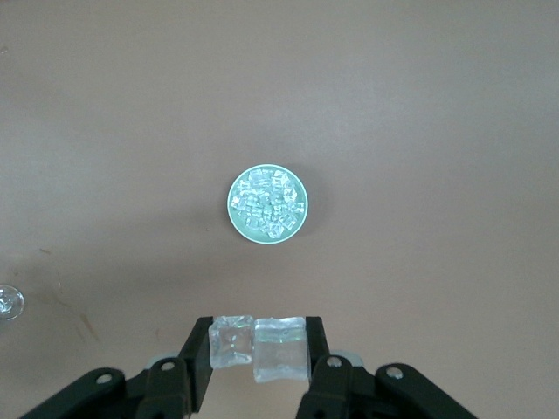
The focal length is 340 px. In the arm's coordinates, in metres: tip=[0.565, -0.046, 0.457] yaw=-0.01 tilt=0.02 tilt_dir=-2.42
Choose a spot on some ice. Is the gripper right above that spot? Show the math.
Ice: at (230, 333)
Where the gripper would land: (259, 333)
Gap right in the image ≈ -0.010 m
Gap up in the image ≈ 0.010 m
Image right, in the arm's axes = (cos(yaw), sin(yaw)) = (cos(-0.01), sin(-0.01)) = (1.000, -0.010)
Image up, in the arm's axes = (-sin(yaw), cos(yaw)) = (0.010, 1.000)
Move = gap right × image right + gap up × image up = -0.010 × (1.000, -0.010) + 0.010 × (0.010, 1.000) = (-0.010, 0.010) m
Goal = tip + move = (0.565, -0.046) + (-0.010, 0.010) = (0.555, -0.036) m
Distance to move = √((-0.010)² + 0.010²) = 0.014 m
Lined up (within 0.02 m)? 0.014 < 0.02, so yes
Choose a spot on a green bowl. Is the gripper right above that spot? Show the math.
Green bowl: at (255, 236)
Where the gripper would land: (259, 333)
Gap right in the image ≈ -0.036 m
Gap up in the image ≈ -0.037 m, ignoring height (the point only appears above the landing spot because of the viewpoint)
Image right, in the arm's axes = (cos(yaw), sin(yaw)) = (cos(-0.01), sin(-0.01)) = (1.000, -0.010)
Image up, in the arm's axes = (-sin(yaw), cos(yaw)) = (0.010, 1.000)
Move = gap right × image right + gap up × image up = -0.036 × (1.000, -0.010) + (-0.037) × (0.010, 1.000) = (-0.036, -0.037) m
Goal = tip + move = (0.565, -0.046) + (-0.036, -0.037) = (0.529, -0.083) m
Distance to move = √((-0.036)² + (-0.037)²) = 0.052 m
Lined up (within 0.02 m)? 0.052 ≥ 0.02, so no
